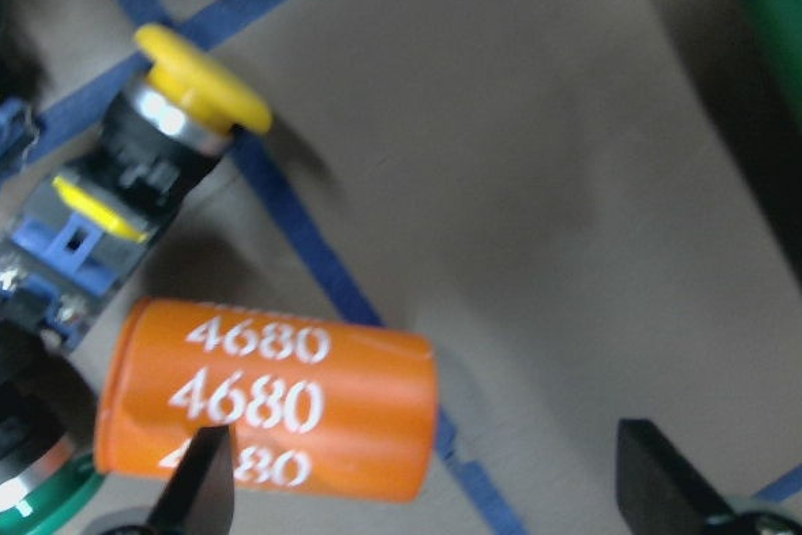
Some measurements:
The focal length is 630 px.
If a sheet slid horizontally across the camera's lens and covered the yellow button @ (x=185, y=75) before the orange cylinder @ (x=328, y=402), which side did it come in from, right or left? Left.
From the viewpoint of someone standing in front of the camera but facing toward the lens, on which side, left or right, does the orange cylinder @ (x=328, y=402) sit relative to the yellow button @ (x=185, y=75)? Left.
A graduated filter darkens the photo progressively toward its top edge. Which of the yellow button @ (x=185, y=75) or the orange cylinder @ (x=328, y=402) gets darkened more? The yellow button.
